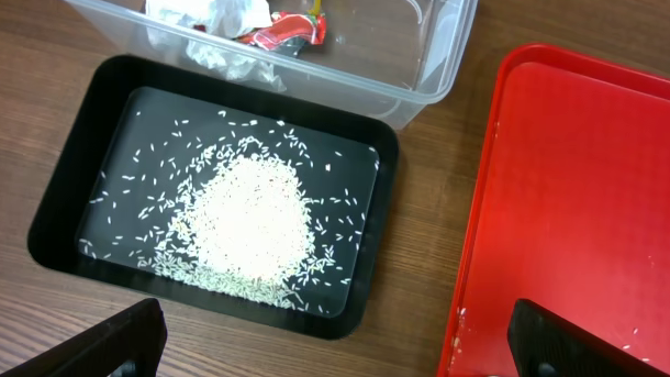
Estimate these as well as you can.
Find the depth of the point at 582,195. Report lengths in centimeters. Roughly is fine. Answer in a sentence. The range from the camera to the point at 582,195 is 35 centimeters.
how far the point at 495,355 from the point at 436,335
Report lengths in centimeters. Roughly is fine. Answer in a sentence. The distance from the point at 495,355 to the point at 436,335 is 6 centimeters.
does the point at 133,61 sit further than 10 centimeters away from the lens yes
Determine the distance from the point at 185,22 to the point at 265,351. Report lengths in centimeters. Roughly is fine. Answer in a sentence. Going straight from the point at 185,22 to the point at 265,351 covers 29 centimeters.
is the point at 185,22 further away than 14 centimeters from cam yes
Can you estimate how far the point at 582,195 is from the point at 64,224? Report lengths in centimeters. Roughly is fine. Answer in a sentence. The direct distance between the point at 64,224 and the point at 582,195 works out to 49 centimeters.
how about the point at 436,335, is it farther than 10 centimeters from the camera yes
